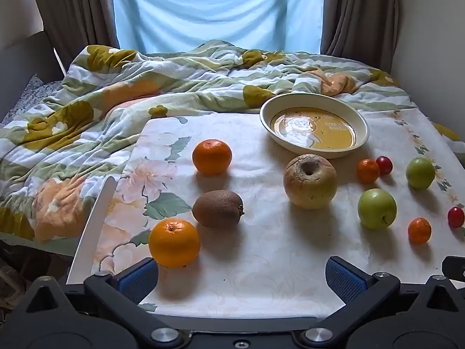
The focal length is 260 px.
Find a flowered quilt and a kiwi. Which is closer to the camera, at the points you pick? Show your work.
Flowered quilt: pixel (34, 183), depth ≈ 64.9 cm
Kiwi: pixel (217, 209), depth ≈ 30.1 cm
Depths: 30.1 < 64.9
Closer: kiwi
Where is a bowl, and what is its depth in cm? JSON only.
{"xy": [279, 103], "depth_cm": 48.7}
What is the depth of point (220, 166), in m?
0.37
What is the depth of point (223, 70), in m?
1.08
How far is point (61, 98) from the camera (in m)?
0.86
